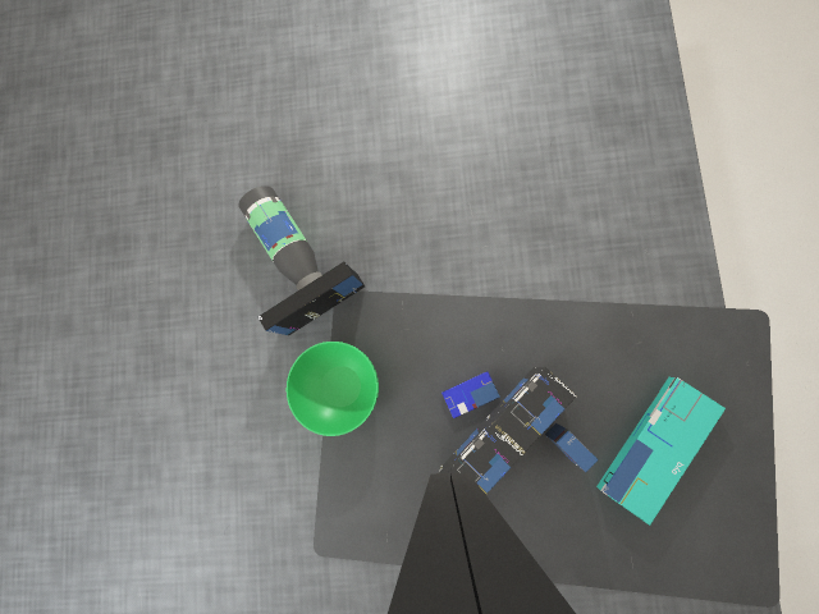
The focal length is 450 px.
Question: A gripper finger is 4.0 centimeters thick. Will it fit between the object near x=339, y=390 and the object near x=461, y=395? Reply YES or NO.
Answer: YES.

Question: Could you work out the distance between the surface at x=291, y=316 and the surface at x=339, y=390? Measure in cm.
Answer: 9.8

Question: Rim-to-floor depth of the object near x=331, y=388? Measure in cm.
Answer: 3.7

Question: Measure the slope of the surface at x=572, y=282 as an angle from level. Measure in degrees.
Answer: 0

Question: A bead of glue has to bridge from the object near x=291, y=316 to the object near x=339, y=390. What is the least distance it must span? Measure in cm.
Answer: 3.2

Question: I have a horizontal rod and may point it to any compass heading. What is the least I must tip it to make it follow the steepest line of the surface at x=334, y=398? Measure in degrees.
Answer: 2

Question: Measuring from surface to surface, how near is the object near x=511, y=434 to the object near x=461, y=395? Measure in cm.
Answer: 0.5

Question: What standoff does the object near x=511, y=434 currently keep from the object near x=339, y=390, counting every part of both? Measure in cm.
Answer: 8.7

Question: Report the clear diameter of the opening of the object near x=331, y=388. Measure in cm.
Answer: 8.9

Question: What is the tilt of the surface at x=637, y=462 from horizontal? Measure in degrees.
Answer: 0

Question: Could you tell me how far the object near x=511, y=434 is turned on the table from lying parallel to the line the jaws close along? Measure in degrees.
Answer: 45

